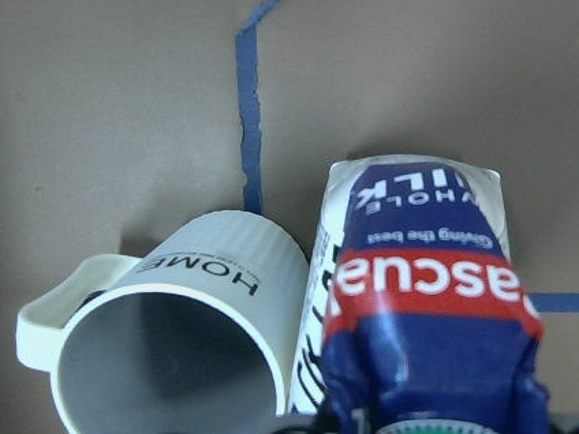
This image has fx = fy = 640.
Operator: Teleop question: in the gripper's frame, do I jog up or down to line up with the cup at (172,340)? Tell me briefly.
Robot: You'd move down.
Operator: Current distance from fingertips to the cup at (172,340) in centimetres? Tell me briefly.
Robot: About 16.9 cm.
